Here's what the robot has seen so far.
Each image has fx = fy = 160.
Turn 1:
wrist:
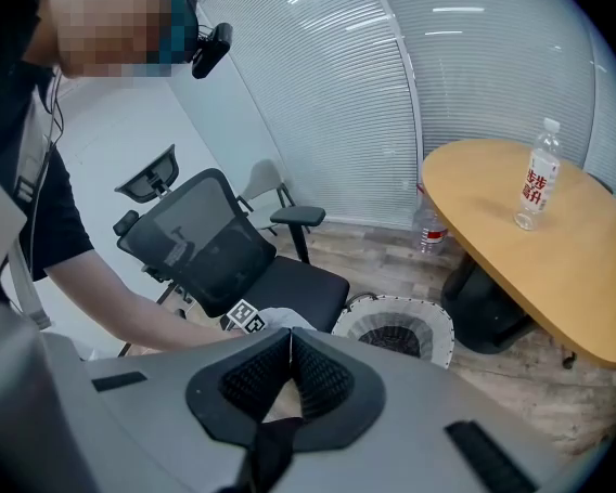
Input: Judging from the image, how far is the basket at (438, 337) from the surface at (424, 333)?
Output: 0.12 m
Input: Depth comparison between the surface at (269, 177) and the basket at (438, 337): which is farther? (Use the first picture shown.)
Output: The surface at (269, 177)
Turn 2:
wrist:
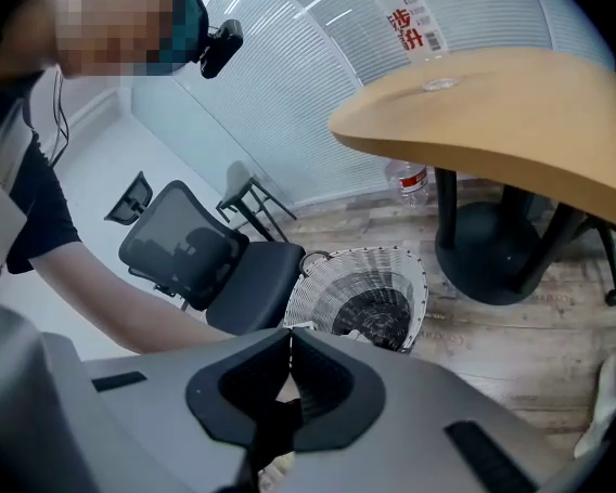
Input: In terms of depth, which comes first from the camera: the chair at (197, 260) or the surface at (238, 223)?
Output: The chair at (197, 260)
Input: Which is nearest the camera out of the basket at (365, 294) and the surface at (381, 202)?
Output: The basket at (365, 294)
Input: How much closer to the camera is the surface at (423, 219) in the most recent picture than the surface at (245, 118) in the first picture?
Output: 0.33 m
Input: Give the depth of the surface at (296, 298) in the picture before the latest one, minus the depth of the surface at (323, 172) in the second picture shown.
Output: -0.64 m
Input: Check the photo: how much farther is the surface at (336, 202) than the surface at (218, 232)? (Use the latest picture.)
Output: 0.62 m
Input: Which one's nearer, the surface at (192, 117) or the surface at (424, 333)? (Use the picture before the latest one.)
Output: The surface at (424, 333)
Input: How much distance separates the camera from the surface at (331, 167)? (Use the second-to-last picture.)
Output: 1.24 m
